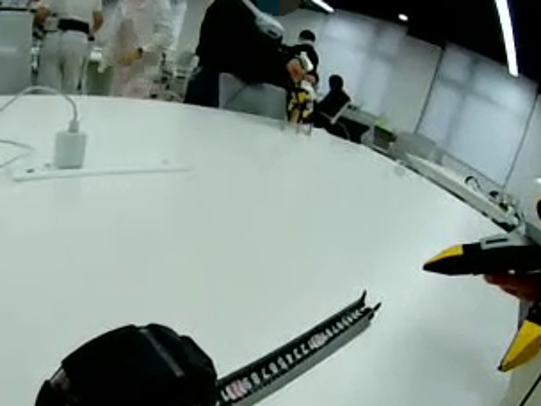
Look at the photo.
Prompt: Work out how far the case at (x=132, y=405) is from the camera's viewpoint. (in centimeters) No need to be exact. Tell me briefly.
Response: It's roughly 11 cm from the lens.

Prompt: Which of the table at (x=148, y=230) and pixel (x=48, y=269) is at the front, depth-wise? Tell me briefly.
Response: Closer: pixel (x=48, y=269)

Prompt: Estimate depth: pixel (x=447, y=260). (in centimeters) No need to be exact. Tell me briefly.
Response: I'd say 35 cm.

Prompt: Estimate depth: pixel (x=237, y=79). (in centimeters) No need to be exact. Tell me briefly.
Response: Around 148 cm.

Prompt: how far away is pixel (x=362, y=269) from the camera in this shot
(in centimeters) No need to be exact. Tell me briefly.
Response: Its depth is about 50 cm.

